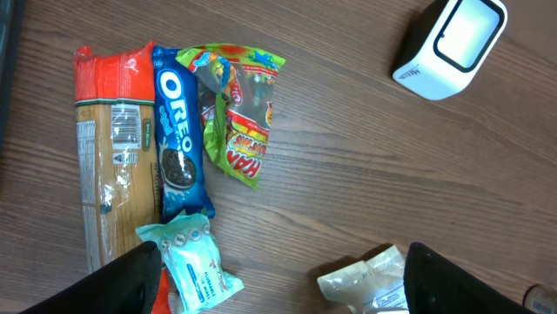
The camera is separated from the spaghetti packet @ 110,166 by 10.7 inches.
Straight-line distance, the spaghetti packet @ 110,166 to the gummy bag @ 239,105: 5.5 inches.
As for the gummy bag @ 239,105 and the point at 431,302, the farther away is the gummy bag @ 239,105.
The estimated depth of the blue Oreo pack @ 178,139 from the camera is 11.8 inches.
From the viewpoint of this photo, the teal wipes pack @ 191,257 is 11.5 inches away.
